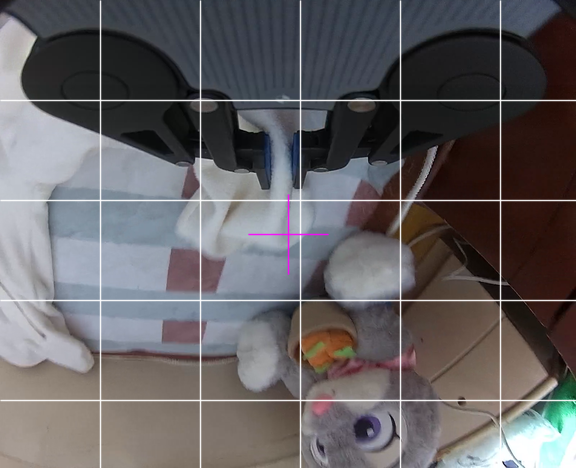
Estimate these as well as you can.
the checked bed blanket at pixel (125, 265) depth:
10 in
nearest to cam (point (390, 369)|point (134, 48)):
point (134, 48)
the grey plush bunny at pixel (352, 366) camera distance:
11 in
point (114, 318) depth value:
12 in
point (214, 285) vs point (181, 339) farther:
point (181, 339)
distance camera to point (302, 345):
12 in
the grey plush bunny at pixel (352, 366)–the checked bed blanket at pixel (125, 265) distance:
11 in
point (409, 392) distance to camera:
9 in
